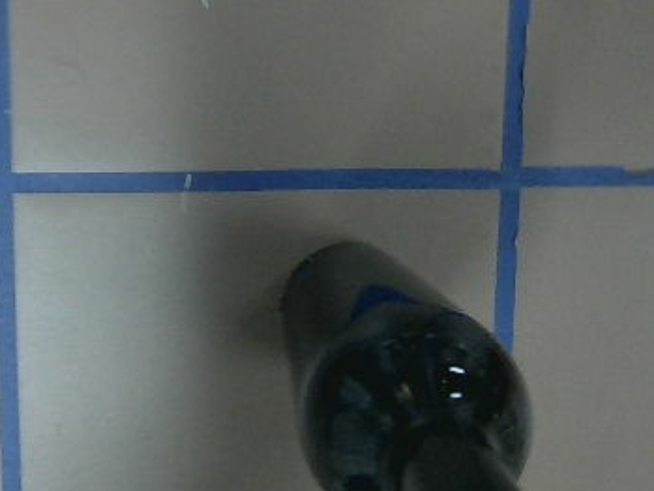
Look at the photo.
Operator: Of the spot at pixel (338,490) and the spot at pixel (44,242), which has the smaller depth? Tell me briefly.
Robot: The spot at pixel (338,490).
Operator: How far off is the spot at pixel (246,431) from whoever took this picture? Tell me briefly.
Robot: Around 45.8 centimeters.
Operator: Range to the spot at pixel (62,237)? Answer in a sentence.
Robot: I'd say 43.2 centimeters.
